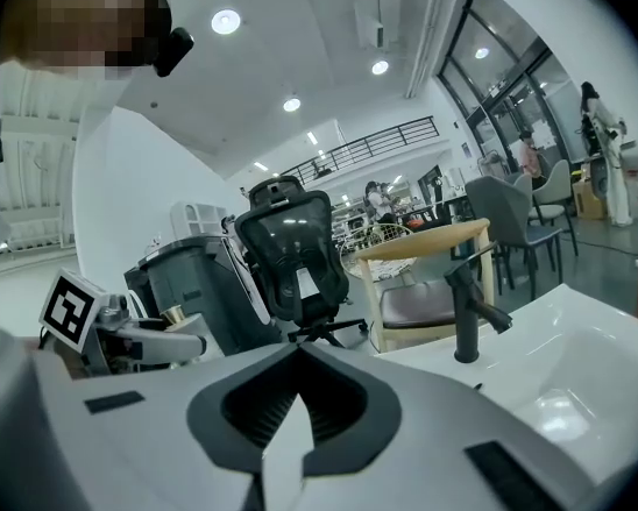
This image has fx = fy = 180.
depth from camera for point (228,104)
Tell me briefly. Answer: The distance between the lens and point (228,104) is 352.1 centimeters.
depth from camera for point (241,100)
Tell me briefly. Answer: The distance between the lens and point (241,100) is 358.7 centimeters.
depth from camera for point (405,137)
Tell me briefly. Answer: The distance between the lens and point (405,137) is 473.9 centimeters.
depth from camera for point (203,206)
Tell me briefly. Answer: The distance between the lens and point (203,206) is 230.3 centimeters.
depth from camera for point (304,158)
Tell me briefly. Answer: The distance between the lens and point (304,158) is 557.4 centimeters.
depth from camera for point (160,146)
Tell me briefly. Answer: The distance between the lens and point (160,146) is 184.9 centimeters.
